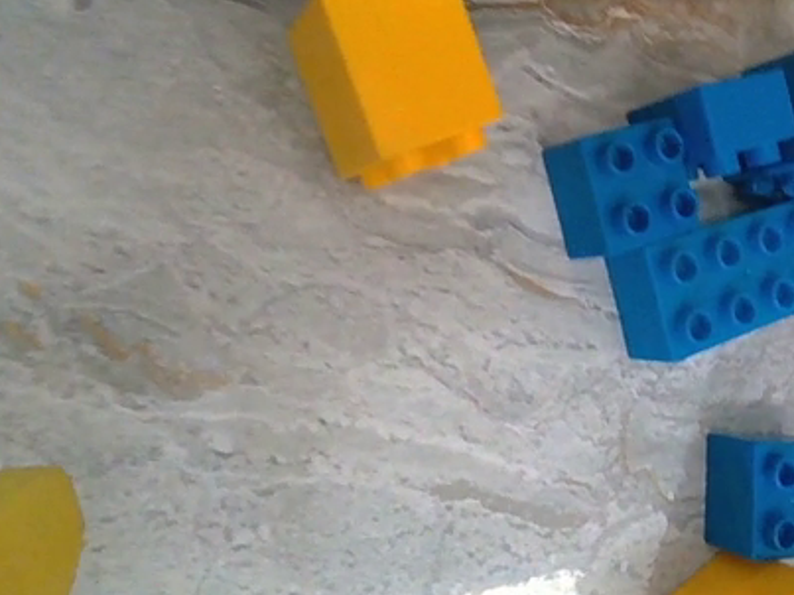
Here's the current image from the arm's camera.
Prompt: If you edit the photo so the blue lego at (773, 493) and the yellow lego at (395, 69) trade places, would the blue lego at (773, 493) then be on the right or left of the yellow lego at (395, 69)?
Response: left

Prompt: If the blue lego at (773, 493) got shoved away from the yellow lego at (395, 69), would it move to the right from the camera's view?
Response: yes

